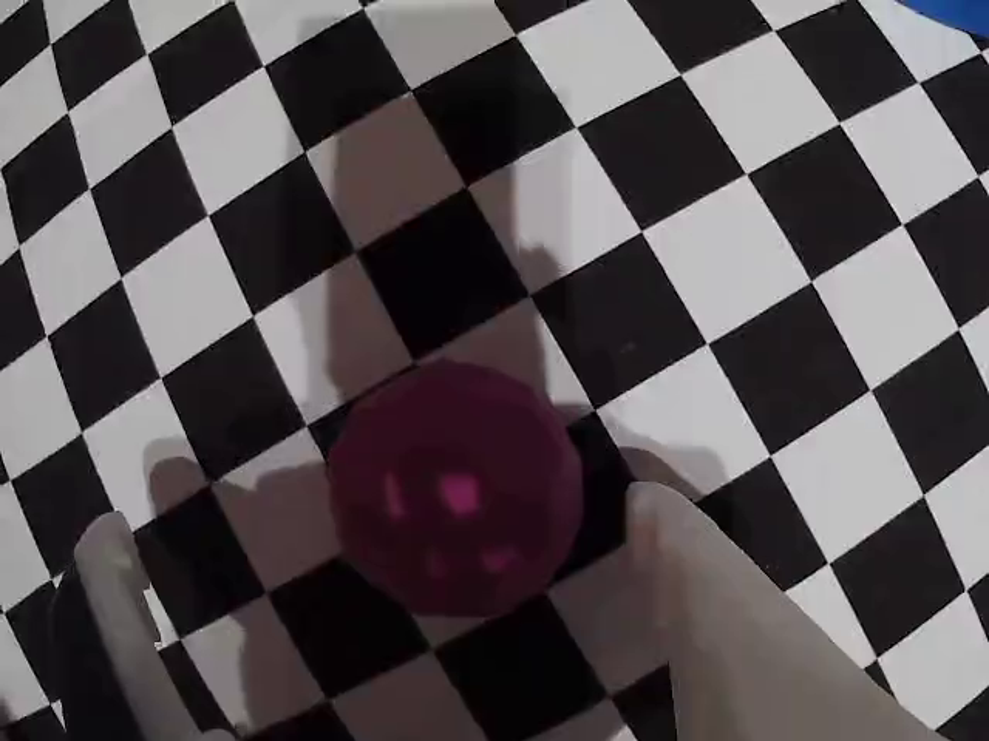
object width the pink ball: 1.3 inches
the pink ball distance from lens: 4.0 inches
